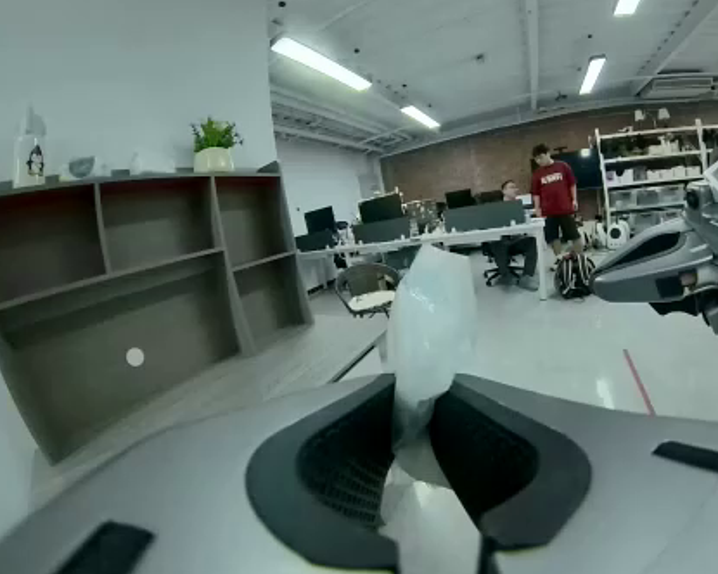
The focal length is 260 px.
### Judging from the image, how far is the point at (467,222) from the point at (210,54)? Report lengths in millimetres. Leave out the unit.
2448

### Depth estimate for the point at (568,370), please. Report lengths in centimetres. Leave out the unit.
127.1

